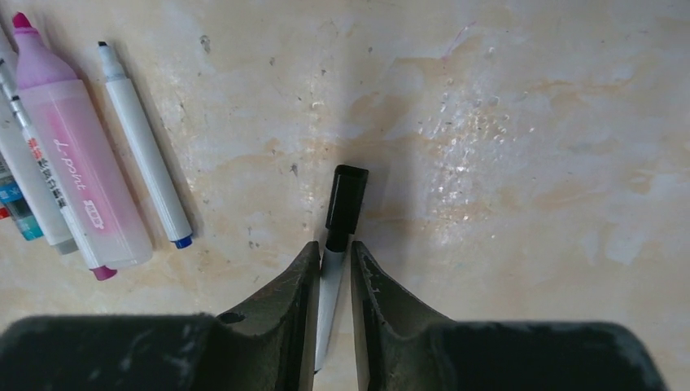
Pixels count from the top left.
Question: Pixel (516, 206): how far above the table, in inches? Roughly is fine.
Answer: 0

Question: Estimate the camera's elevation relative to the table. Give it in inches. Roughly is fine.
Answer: 5

